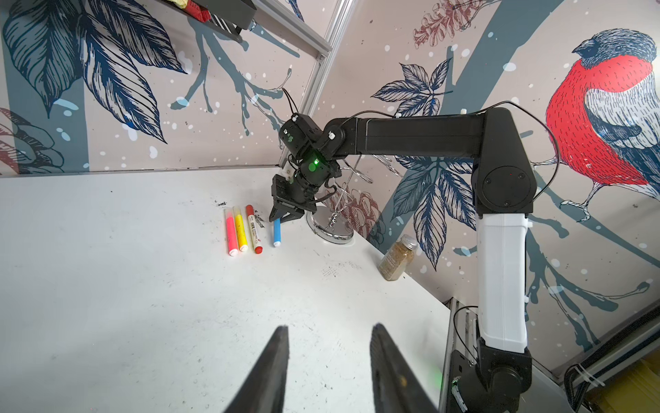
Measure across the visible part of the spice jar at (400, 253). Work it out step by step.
True span ≈ 12.4 cm
Opposite edges: (383, 277), (413, 237)
Apparent span = √((413 - 383)² + (277 - 237)²) = 50 px
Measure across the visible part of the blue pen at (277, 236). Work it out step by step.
True span ≈ 5.7 cm
Opposite edges: (277, 219), (277, 246)
Apparent span = 246 - 219 = 27 px
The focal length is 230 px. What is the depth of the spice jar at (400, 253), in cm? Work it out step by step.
Distance = focal length × true span / apparent span = 230 × 12.4 / 50 = 57.0 cm
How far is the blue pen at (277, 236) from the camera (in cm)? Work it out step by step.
Distance = focal length × true span / apparent span = 230 × 5.7 / 27 = 48.6 cm
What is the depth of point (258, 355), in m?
0.323
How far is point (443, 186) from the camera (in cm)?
65.5
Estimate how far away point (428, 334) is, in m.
0.514
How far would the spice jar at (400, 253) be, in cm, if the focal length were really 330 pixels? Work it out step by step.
Distance = focal length × true span / apparent span = 330 × 12.4 / 50 = 81.8 cm
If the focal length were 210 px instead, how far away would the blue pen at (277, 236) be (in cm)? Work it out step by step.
Distance = focal length × true span / apparent span = 210 × 5.7 / 27 = 44.3 cm
